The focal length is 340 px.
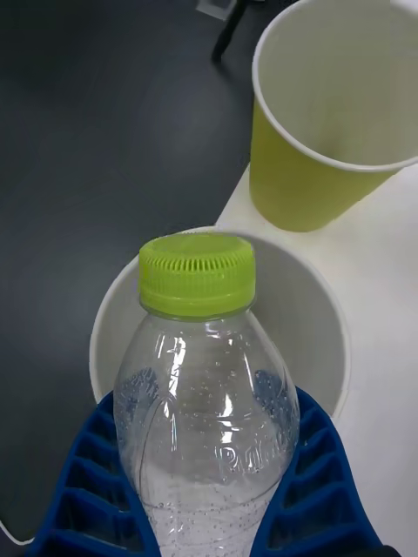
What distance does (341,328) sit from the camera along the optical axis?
0.905 ft

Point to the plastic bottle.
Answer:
(205, 409)

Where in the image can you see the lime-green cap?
(198, 273)

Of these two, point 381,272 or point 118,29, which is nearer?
point 381,272

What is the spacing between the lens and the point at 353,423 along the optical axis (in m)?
0.48

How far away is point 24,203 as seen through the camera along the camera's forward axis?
4.336ft

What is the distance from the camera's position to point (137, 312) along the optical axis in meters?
0.34

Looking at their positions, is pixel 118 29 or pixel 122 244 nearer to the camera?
pixel 122 244

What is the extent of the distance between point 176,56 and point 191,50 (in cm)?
7.2

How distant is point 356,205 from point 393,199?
6.3cm

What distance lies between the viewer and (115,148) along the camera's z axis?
1376 millimetres

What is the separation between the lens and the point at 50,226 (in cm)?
129.5

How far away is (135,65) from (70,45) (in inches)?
12.42

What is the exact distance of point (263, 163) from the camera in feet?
1.32

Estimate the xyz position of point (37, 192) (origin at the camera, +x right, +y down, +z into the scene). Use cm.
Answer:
(-66.4, -34.3, 133.2)

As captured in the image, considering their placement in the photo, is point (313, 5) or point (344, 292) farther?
point (344, 292)

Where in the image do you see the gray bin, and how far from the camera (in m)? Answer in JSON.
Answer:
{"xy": [335, 348], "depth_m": 0.283}

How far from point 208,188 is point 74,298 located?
2.132 ft

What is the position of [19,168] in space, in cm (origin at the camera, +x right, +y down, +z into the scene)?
(-75.2, -44.8, 135.9)

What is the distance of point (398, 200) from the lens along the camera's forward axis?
1.814ft
